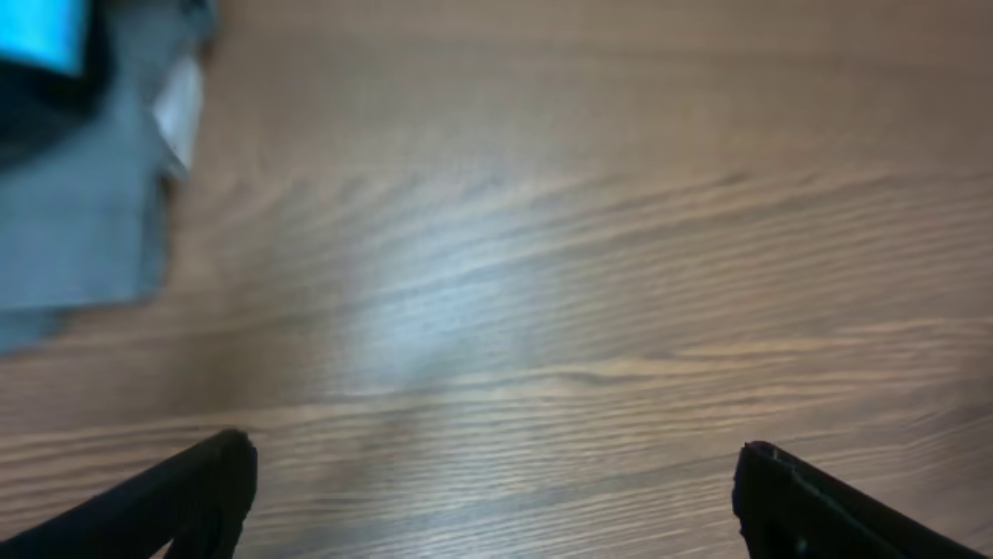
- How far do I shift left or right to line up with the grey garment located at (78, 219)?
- 0.162 m to the left
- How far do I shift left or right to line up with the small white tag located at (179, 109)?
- 0.151 m to the left
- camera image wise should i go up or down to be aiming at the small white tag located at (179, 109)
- up
